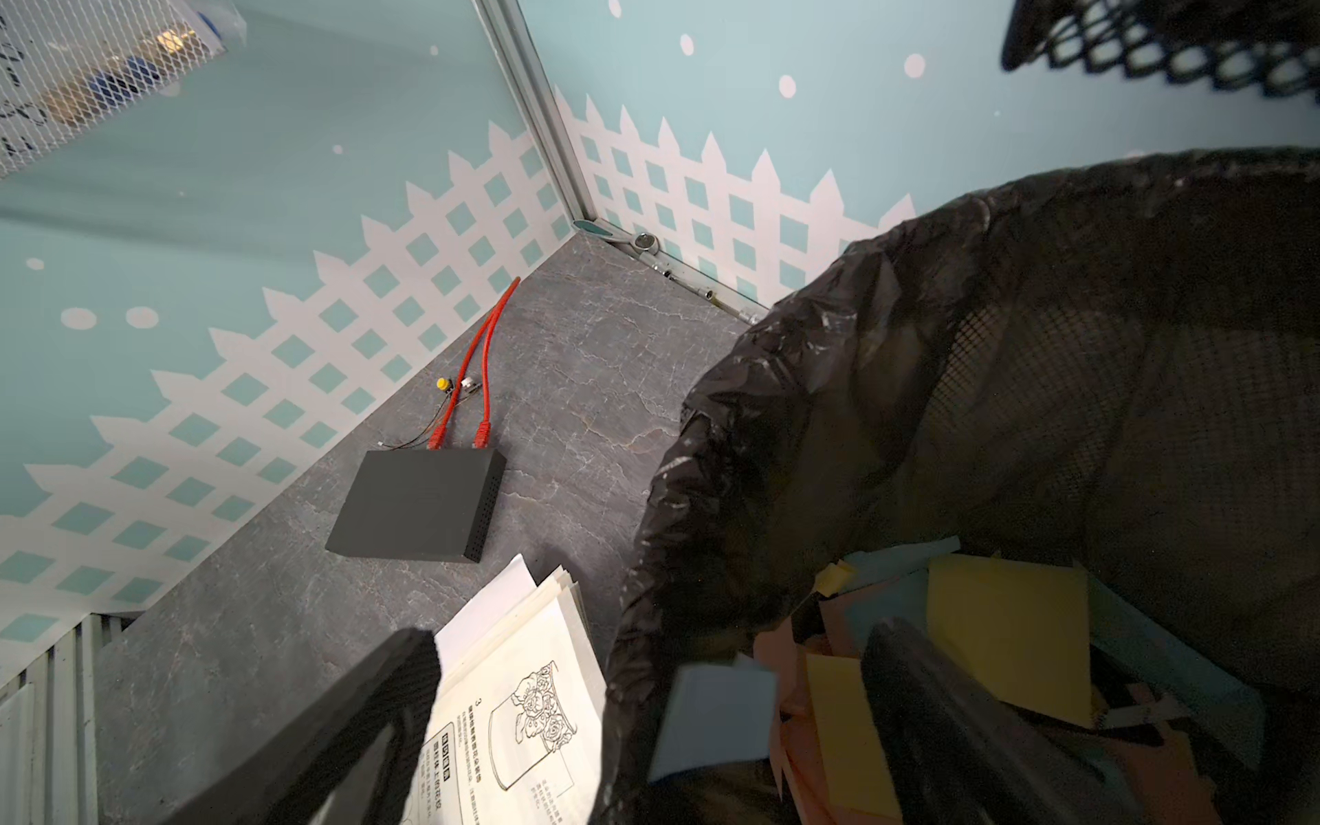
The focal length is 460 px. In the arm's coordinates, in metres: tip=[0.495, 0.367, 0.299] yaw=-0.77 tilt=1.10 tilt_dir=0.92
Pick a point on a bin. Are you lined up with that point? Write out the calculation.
Bin: at (772, 428)
Going straight down, the gripper lands at: (652, 664)
Offset right in the image ≈ 0.031 m
Offset up in the image ≈ 0.053 m
Image right, in the arm's axes = (cos(yaw), sin(yaw)) = (cos(-0.77), sin(-0.77)) = (0.718, -0.696)
Image up, in the arm's axes = (-sin(yaw), cos(yaw)) = (0.696, 0.718)
Move = offset right * image right + offset up * image up = 0.031 * (0.718, -0.696) + 0.053 * (0.696, 0.718) = (0.059, 0.016) m
Goal = tip + move = (0.495, 0.367) + (0.059, 0.016) = (0.554, 0.383) m
Distance to move = sqrt(0.059^2 + 0.016^2) = 0.061 m
Lined up (within 0.02 m)? 0.061 >= 0.02, so no
